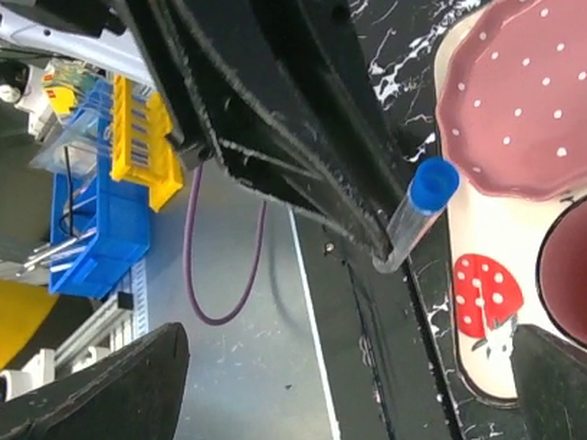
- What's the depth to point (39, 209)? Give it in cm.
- 254.5 centimetres
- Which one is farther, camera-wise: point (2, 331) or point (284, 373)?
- Point (2, 331)
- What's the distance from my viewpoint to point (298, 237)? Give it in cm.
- 64.3 centimetres
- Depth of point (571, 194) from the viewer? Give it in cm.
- 40.3 centimetres
